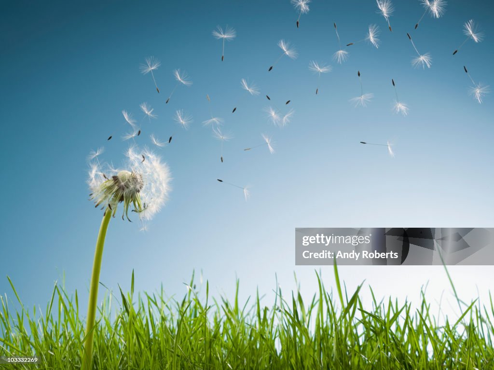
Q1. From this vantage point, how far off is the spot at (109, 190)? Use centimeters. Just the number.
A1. 33.6

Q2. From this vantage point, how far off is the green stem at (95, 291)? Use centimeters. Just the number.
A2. 31.5

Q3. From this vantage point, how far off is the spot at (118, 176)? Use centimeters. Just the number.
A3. 33.7

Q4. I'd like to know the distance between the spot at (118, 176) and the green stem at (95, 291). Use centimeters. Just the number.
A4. 6.7

